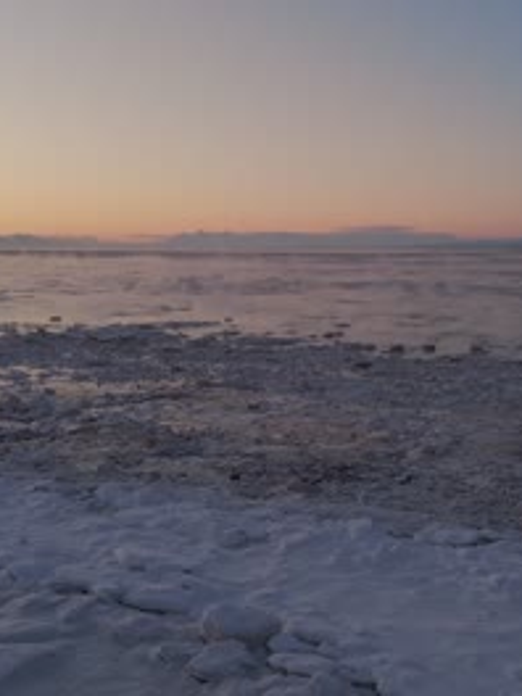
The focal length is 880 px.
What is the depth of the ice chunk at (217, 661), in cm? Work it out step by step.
Opposite edges: (185, 669), (252, 653)
True span ~ 35.3 cm
Span in the image = sqrt((252 - 185)**2 + (669 - 653)**2) = 69 px
Distance = focal length * true span / span in the image = 880 * 35.3 / 69 = 450.2 cm
